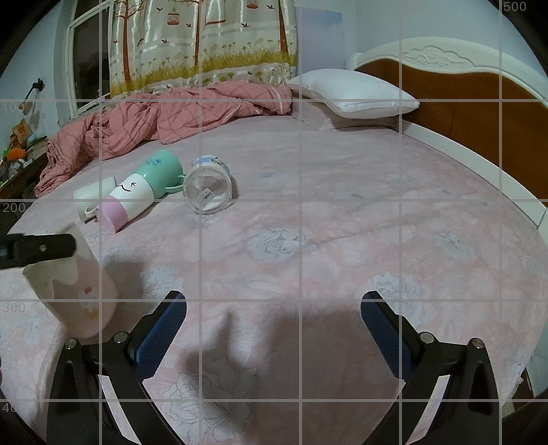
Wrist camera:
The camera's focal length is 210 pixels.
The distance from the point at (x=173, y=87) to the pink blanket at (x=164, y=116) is 33.4 cm.
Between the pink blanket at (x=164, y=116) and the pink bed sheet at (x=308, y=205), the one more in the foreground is the pink bed sheet.
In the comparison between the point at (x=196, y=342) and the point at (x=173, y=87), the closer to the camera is the point at (x=196, y=342).
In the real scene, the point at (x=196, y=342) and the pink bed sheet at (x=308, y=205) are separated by 24.9 cm, point to point.
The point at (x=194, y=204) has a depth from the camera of 32.3 cm.
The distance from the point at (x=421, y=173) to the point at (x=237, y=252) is 48.5 cm.
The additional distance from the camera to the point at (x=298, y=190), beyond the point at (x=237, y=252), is 12.1 cm.
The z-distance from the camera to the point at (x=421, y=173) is 42.6 cm.
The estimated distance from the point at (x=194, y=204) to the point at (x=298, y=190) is 18.2 cm.
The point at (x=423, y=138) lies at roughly 68.4 cm from the camera.
